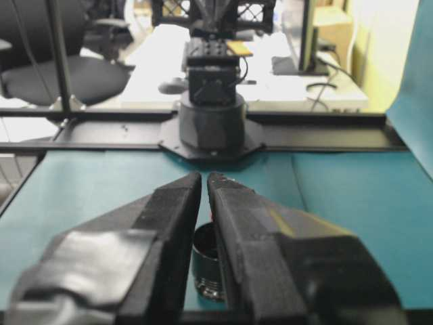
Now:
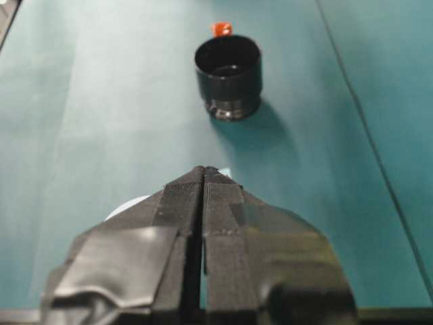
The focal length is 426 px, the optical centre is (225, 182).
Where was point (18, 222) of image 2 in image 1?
out of view
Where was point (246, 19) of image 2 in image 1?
hidden
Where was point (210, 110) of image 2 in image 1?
[198, 287]
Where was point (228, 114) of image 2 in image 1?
[215, 293]
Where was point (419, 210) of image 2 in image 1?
out of view
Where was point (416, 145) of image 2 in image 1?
out of view
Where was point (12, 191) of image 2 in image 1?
out of view
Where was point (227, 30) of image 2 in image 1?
hidden
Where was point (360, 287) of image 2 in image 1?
out of view
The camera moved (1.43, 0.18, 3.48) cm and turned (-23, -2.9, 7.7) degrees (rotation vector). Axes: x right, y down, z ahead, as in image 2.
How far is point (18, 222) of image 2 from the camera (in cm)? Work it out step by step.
Same point in image 1: out of view, so can't triangulate
Estimated depth ≈ 42.1 cm
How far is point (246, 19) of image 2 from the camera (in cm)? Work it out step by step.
Same point in image 1: hidden, so can't triangulate
Estimated depth ≈ 58.3 cm
